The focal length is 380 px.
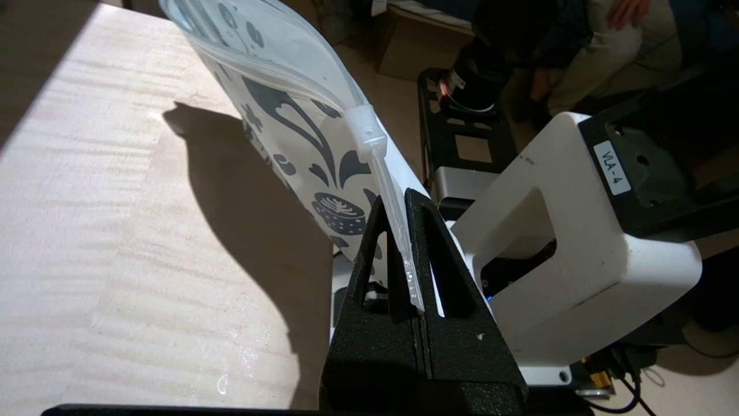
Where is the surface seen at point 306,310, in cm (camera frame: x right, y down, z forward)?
(-3.9, 6.1, 23.3)

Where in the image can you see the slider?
(364, 123)

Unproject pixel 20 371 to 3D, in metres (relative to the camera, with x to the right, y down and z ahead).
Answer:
(-0.165, 0.075, 0.177)

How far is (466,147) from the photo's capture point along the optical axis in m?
0.568

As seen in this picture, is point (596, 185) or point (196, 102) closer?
point (596, 185)

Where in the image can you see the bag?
(277, 103)

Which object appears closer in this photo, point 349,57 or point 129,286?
point 129,286

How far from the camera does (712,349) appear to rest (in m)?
1.306

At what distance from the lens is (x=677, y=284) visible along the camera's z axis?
0.765ft

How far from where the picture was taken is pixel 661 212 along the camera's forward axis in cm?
21.4

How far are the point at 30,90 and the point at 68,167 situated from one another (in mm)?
70

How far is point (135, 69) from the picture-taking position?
28.7 centimetres

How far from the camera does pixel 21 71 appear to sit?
25.7cm

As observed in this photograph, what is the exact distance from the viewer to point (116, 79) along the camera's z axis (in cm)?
27.7

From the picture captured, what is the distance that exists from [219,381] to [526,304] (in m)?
0.234

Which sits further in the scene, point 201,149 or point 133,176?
point 201,149

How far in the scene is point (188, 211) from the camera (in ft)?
0.792

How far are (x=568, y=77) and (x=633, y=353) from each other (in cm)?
115.5

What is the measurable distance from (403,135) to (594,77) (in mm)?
681
